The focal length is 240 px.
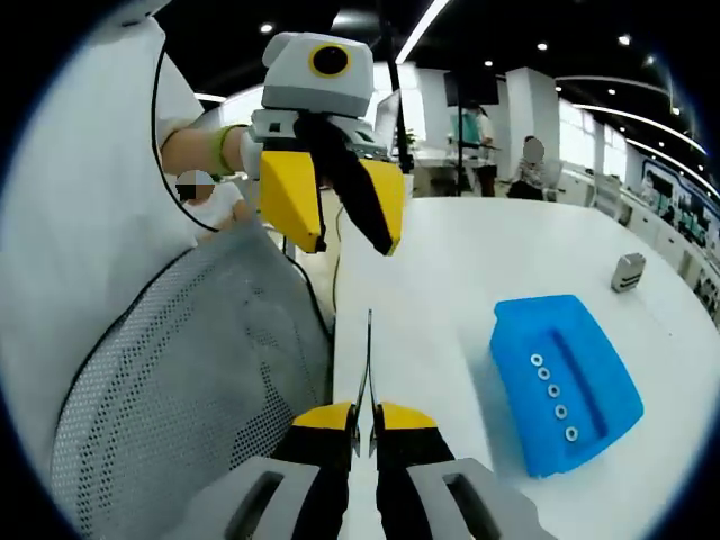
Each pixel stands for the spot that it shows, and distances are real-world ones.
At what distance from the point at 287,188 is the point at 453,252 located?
36.4 centimetres

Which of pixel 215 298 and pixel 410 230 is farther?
pixel 410 230

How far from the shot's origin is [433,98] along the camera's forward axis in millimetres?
3023

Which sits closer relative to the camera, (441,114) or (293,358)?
(293,358)

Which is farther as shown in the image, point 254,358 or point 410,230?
point 410,230

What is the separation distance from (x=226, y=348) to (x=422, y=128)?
4.427 metres

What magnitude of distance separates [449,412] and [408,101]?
175.42 inches

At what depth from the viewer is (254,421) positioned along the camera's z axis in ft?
0.498

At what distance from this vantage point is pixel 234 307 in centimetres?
18.1

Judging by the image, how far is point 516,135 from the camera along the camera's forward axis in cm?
268.6

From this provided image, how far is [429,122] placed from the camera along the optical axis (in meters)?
3.293

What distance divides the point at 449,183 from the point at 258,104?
3515 mm

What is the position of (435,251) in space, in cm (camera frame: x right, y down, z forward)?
(12.6, -6.3, 39.5)

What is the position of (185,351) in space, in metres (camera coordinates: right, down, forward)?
(-0.131, 0.047, 0.134)

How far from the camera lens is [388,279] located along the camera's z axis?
0.341 meters

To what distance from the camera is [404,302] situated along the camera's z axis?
0.296 meters

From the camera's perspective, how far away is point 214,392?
5.55 inches

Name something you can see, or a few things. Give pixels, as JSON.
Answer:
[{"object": "tweezers", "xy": [369, 360]}]
